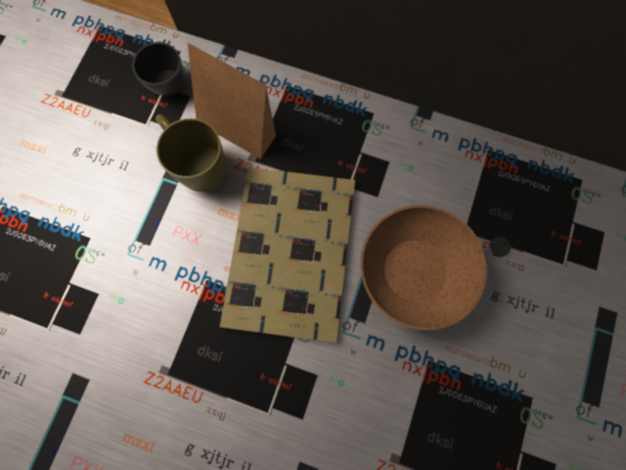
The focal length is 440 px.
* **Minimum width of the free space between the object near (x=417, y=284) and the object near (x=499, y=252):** 2.8 centimeters
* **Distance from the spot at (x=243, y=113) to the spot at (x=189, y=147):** 9.3 centimeters
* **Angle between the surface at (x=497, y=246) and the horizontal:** 0 degrees
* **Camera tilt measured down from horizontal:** 77 degrees
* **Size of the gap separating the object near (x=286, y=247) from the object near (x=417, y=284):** 3.0 centimeters
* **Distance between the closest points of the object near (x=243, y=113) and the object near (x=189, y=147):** 1.8 centimeters
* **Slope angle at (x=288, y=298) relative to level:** 0 degrees
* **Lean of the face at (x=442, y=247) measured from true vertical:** 49 degrees
